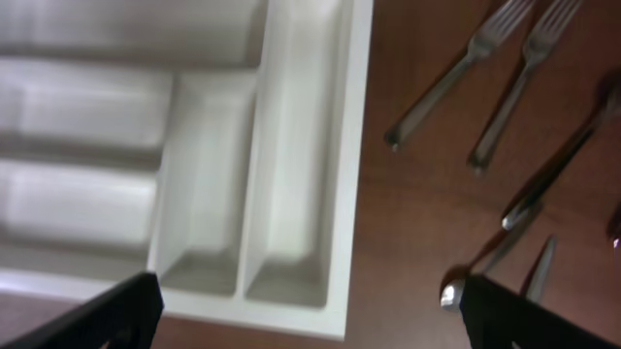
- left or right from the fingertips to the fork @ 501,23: right
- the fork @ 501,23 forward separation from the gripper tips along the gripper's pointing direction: 28.5 cm
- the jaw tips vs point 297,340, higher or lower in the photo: higher
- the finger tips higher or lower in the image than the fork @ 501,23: lower
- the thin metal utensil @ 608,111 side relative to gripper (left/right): right
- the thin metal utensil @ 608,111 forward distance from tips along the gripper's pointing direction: 23.1 cm
